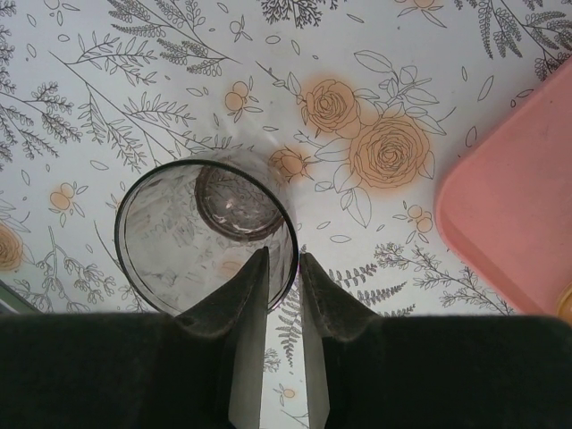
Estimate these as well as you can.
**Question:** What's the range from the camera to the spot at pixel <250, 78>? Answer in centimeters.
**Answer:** About 18.7 centimeters

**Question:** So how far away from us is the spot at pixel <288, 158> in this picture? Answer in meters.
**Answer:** About 0.200 meters

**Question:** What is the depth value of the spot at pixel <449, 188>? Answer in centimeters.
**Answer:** About 19.3 centimeters

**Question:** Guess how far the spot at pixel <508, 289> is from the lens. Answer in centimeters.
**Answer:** About 21.0 centimeters

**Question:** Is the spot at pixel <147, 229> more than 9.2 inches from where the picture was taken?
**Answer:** Nope

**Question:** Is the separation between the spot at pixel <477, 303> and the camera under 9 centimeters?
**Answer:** Nope

